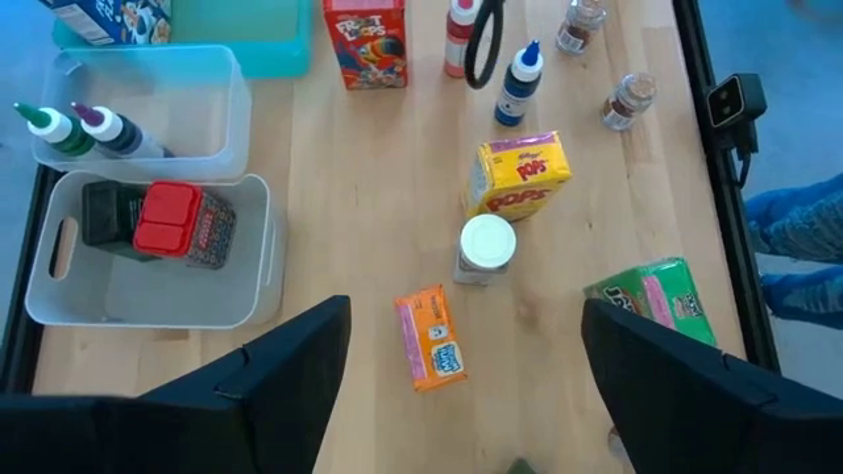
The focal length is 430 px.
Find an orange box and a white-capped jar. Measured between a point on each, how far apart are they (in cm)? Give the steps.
Orange box: pixel (431, 349), depth ≈ 30.5 cm
White-capped jar: pixel (488, 244), depth ≈ 34.3 cm
Difference in the image plane ≈ 8.8 cm
Depth difference = 34.3 - 30.5 = 3.8 cm
Straight-line distance = √(difference in the image plane² + depth difference²) = √(8.8² + 3.8²) = 9.6 cm
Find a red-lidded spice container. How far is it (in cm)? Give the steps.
Pixel: (189, 219)
Opposite edges: (143, 211), (232, 235)
Size in pixels = √((232 - 143)² + (235 - 211)²) = 92 px
Real size ≈ 8.6 cm
Distance = focal length · real size / size in pixels = 430 · 8.6 / 92 = 40.2 cm
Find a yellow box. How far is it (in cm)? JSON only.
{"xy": [519, 170], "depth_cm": 33.9}
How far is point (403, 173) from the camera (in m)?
0.472
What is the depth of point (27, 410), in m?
0.035
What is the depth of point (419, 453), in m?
0.404
